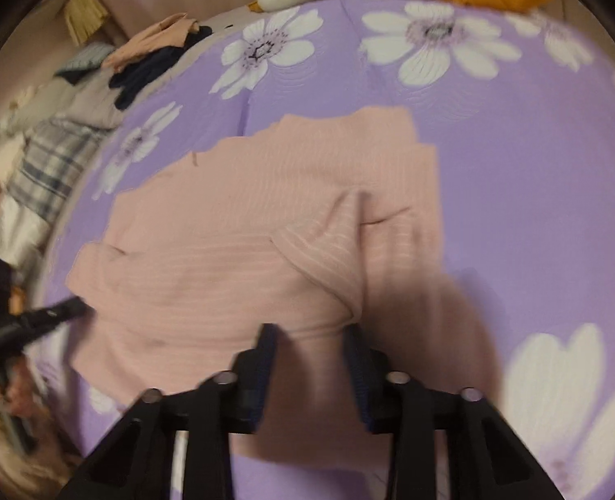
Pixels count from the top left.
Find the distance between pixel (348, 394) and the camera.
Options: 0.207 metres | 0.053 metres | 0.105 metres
0.105 metres
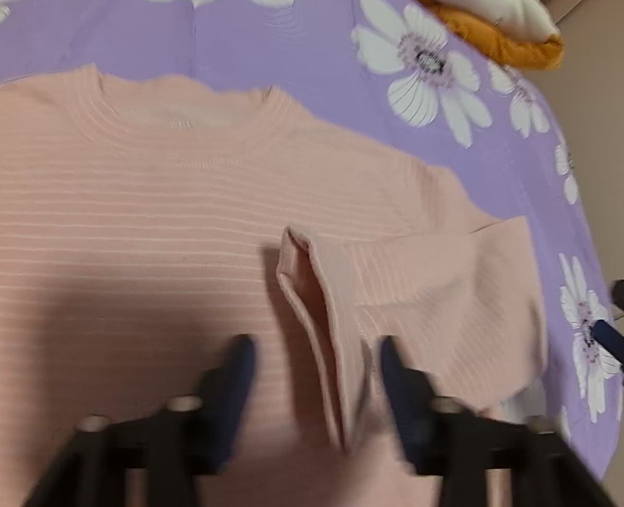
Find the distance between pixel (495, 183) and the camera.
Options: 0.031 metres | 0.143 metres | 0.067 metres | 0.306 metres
0.306 metres
